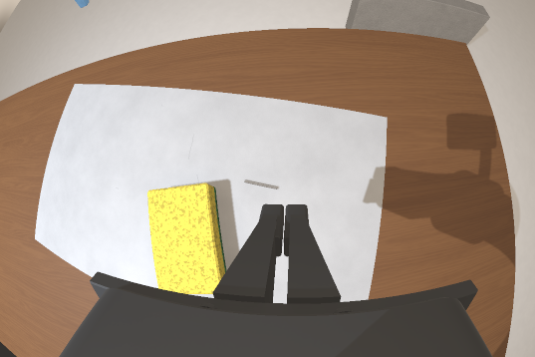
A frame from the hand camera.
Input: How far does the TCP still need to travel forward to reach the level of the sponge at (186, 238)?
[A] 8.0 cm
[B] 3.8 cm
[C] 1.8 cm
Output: A
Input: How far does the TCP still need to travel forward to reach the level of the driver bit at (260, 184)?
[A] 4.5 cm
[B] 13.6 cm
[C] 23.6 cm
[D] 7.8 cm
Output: B
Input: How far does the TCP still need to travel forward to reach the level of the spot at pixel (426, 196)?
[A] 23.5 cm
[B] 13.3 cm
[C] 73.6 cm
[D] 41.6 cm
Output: B
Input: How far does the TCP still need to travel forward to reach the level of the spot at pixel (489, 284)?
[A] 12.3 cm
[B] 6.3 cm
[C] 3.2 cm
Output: B
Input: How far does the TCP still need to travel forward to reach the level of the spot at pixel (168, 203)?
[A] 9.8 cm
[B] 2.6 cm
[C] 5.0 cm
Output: A
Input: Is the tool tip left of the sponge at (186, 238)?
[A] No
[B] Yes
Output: A
